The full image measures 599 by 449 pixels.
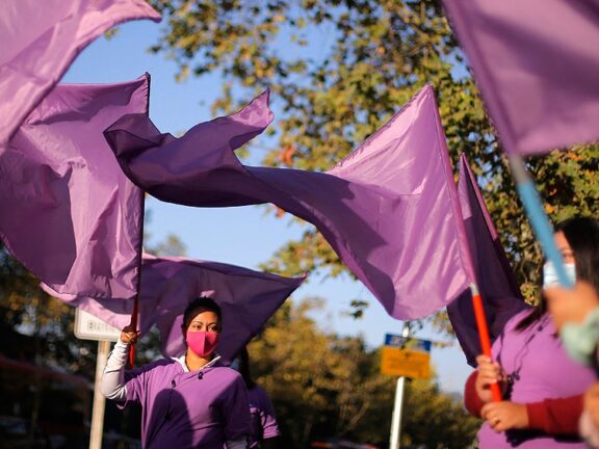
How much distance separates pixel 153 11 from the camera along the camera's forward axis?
15.4 feet

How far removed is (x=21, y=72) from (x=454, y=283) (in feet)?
7.26

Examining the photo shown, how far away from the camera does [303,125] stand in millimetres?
17268

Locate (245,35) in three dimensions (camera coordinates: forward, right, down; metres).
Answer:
(17.54, -0.74, -2.61)

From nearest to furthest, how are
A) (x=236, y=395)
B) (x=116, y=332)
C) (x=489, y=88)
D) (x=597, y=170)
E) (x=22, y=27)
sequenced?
(x=489, y=88), (x=22, y=27), (x=236, y=395), (x=597, y=170), (x=116, y=332)

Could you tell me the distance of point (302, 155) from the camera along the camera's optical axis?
55.7 ft

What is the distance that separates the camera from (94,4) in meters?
4.92

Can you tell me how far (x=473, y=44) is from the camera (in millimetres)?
3464

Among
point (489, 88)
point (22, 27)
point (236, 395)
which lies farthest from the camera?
point (236, 395)

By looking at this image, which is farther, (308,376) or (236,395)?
(308,376)

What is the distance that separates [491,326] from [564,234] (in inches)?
60.9

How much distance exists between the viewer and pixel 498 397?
4545 mm

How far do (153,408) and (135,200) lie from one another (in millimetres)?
1544

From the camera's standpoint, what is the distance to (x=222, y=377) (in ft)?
26.7

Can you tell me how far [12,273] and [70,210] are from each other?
3999 centimetres

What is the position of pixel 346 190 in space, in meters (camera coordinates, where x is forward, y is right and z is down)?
(6.66, 0.25, -0.18)

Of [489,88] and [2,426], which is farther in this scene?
[2,426]

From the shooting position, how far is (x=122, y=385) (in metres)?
7.84

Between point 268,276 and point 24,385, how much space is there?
35.3 m

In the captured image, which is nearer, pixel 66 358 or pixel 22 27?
pixel 22 27

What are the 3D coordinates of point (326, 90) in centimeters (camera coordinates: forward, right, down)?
(1699, 36, -179)

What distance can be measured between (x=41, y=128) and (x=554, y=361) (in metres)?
3.67

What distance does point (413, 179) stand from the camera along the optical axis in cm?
665
